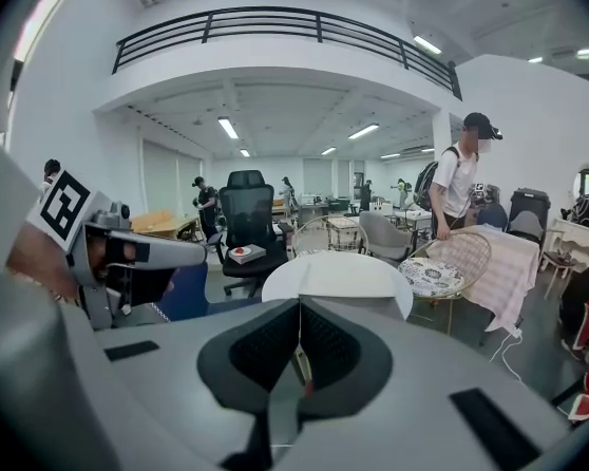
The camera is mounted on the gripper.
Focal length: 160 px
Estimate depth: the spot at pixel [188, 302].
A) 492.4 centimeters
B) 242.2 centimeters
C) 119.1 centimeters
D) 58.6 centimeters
D

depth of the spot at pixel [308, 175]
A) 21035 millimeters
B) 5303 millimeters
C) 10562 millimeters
B

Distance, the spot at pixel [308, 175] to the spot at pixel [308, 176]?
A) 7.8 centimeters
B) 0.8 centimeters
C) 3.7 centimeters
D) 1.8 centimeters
C

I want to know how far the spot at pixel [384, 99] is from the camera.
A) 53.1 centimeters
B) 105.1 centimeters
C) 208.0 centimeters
C

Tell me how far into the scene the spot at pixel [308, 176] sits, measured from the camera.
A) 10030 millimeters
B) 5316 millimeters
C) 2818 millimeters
B

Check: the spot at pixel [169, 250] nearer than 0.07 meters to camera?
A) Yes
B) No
B

